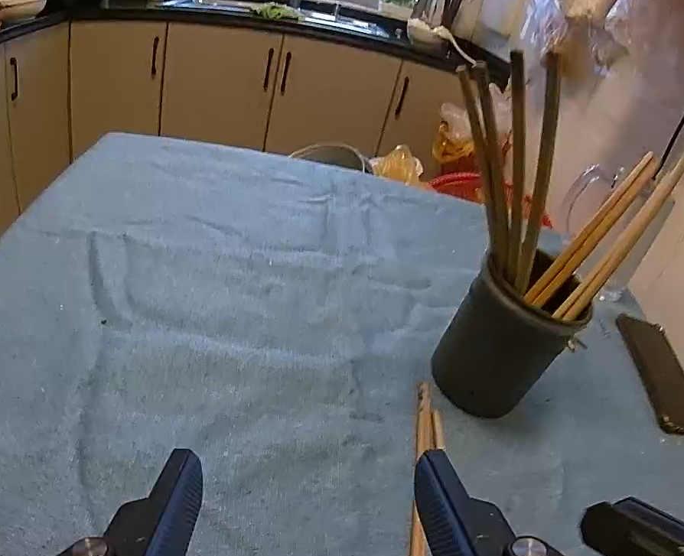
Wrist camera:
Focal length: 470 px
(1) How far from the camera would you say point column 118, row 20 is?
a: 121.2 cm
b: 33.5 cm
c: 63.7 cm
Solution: a
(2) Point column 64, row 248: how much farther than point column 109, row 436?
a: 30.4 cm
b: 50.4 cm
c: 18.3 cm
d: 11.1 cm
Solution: d
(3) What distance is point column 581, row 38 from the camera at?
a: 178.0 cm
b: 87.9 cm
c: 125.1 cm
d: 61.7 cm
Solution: b
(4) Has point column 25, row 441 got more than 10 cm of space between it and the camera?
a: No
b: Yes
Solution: b
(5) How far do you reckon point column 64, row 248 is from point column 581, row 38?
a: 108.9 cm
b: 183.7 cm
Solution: a
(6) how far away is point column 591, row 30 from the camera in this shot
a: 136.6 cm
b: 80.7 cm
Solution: b
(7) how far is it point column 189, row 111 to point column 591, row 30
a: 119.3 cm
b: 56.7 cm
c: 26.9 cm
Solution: a
